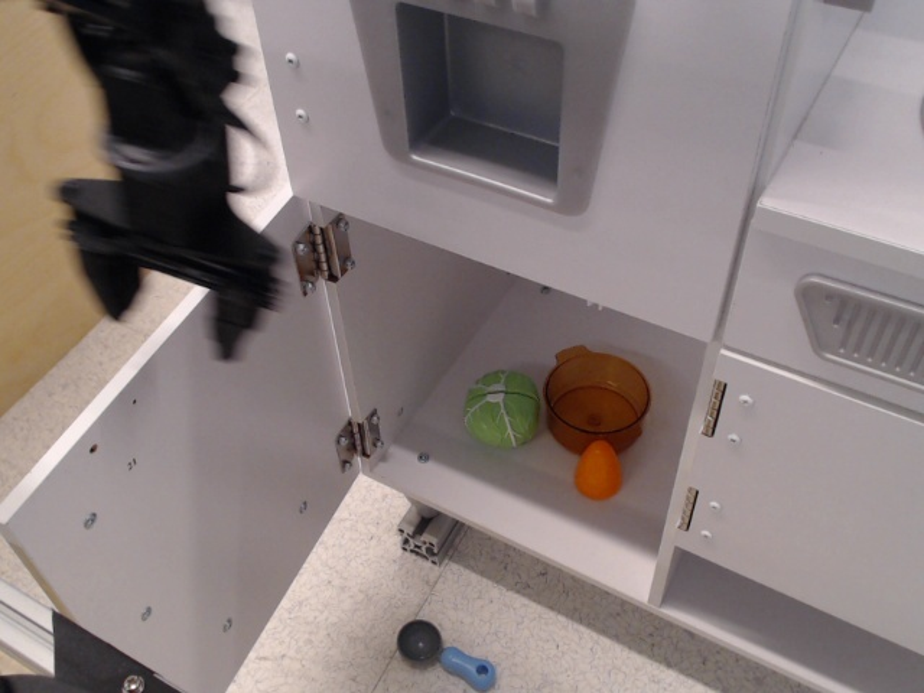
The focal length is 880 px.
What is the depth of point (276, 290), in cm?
38.4
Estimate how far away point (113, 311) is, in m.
0.409
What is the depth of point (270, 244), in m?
0.370
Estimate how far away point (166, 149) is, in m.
0.325
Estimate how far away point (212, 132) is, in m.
0.355
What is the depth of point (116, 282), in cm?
40.3
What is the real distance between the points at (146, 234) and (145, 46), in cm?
8.1
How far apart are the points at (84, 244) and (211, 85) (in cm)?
10.3
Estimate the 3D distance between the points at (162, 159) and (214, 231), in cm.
4.8
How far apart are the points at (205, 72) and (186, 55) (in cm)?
1.8
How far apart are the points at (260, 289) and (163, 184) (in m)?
0.062
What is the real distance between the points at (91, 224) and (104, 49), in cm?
9.3
